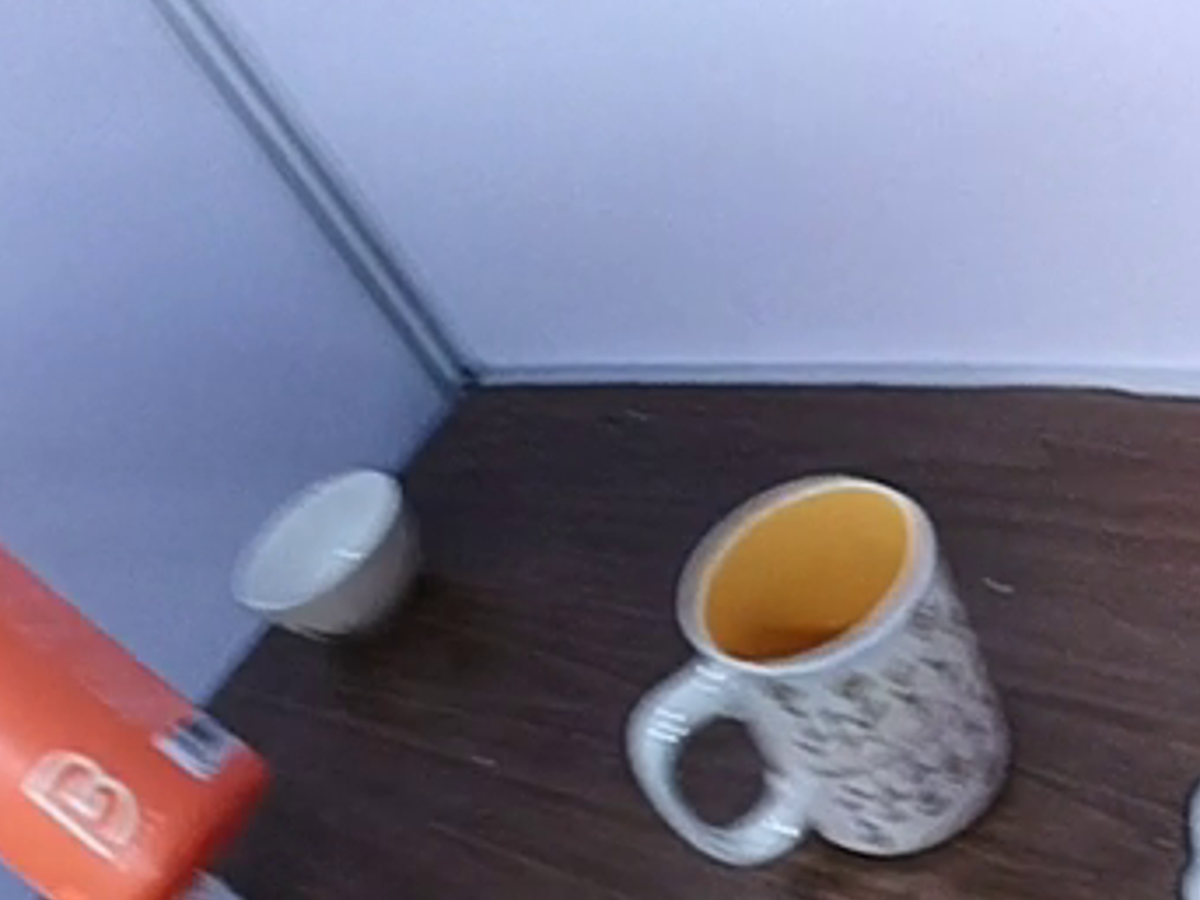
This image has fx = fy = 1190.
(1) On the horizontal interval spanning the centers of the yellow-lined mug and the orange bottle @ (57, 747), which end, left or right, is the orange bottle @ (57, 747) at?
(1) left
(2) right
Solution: (1)
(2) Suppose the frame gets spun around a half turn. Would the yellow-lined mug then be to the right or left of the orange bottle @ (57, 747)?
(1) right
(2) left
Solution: (2)
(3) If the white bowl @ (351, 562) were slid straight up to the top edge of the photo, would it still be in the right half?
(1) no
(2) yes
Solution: (1)
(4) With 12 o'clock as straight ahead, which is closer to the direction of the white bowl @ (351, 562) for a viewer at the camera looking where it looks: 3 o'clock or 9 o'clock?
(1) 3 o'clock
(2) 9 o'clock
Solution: (2)
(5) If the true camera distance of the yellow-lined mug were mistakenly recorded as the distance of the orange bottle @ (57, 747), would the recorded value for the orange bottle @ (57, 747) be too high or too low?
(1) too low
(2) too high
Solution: (2)
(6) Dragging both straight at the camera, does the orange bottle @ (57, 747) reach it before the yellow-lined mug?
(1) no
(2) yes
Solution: (2)
